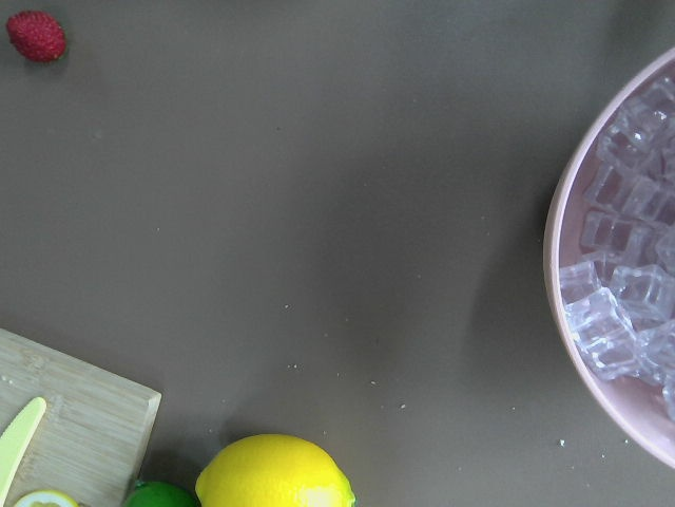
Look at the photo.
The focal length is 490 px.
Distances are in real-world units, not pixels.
The distance separating the point at (333, 207) and the point at (24, 85) is roughly 9.2 inches.
Measured from the camera, the point at (428, 205) is 12.1 inches away.
Along the camera's viewing axis, the point at (560, 78) is 11.5 inches out.
The distance from the camera to the point at (24, 85) comes out to 13.3 inches.
The camera is separated from the point at (517, 202) by 11.8 inches.
